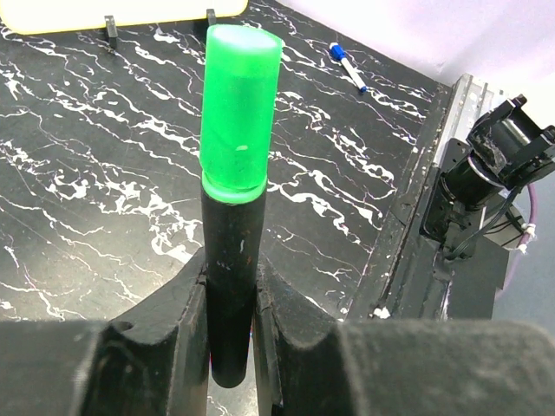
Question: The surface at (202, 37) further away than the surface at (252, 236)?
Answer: Yes

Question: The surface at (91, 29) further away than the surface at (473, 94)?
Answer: No

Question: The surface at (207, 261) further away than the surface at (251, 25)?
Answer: No

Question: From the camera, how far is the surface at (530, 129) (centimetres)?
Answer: 42.2

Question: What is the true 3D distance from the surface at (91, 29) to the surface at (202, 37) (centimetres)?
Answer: 16.7

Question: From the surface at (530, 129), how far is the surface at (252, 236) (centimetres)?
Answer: 43.5

